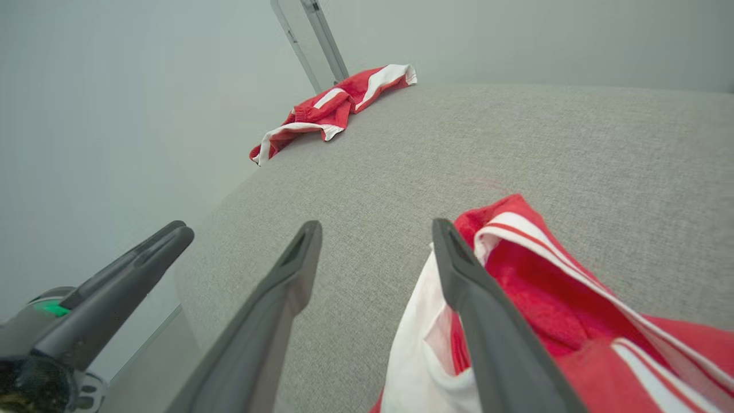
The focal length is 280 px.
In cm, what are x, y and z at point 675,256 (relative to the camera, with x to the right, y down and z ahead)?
(17.9, 3.0, 15.6)

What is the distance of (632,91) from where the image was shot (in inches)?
10.24

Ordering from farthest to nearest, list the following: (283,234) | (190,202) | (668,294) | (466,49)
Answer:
1. (190,202)
2. (466,49)
3. (283,234)
4. (668,294)

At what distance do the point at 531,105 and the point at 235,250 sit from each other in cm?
37.6

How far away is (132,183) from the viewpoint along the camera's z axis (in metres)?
0.648

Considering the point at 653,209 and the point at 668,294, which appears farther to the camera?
the point at 653,209

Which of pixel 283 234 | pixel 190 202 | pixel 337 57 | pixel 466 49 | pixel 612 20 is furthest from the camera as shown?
pixel 337 57

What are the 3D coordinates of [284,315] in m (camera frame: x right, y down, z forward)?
(-0.021, 0.029, 0.073)

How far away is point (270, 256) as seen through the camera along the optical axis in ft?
0.986

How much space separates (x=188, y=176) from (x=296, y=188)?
0.505 metres

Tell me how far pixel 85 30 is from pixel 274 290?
2.619 ft

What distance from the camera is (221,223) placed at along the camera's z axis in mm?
392

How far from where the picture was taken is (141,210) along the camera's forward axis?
67.2 centimetres

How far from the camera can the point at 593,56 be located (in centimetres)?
47.4

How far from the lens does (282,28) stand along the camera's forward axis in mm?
770

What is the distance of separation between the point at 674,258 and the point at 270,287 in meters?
0.219

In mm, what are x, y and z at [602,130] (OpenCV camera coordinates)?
(204, -65, 239)

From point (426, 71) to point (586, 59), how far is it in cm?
34.6

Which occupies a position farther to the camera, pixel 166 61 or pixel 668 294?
pixel 166 61

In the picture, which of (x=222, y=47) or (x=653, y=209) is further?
(x=222, y=47)

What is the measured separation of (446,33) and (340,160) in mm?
460

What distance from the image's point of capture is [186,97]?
67.2 cm

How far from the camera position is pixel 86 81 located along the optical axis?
0.553 meters
